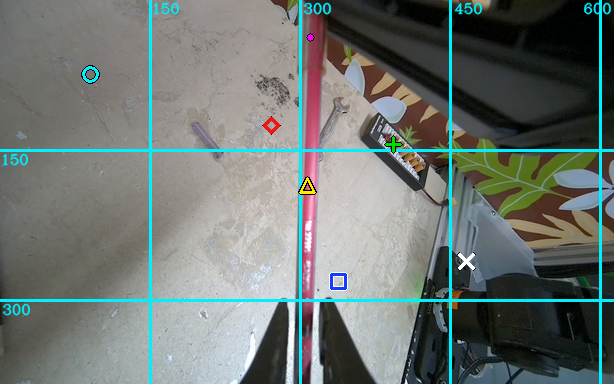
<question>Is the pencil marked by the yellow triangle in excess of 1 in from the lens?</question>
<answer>Yes.</answer>
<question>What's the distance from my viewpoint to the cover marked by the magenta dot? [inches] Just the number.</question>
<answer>2.7</answer>
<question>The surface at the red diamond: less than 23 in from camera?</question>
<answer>Yes.</answer>
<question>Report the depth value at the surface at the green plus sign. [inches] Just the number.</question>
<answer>15.5</answer>
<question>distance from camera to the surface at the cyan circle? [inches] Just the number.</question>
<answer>9.2</answer>
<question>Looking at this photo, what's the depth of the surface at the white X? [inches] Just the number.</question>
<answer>16.0</answer>
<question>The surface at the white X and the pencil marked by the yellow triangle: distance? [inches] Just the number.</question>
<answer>18.5</answer>
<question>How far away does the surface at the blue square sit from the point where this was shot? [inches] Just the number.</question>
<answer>11.1</answer>
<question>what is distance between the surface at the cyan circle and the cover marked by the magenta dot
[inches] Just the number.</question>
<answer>11.7</answer>
